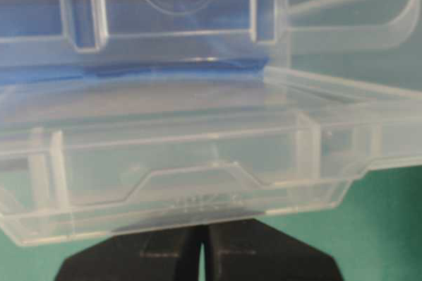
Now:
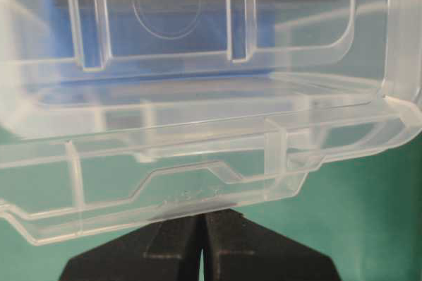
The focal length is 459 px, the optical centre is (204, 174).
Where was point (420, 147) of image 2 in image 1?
out of view
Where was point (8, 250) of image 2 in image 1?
out of view
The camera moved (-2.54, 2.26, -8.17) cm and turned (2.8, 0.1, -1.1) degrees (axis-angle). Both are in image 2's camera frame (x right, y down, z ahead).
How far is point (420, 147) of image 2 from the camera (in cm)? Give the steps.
In image 1: out of view, so can't triangulate
Depth ≈ 40.9 cm
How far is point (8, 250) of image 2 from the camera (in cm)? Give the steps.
In image 1: out of view, so can't triangulate
Depth ≈ 34.7 cm
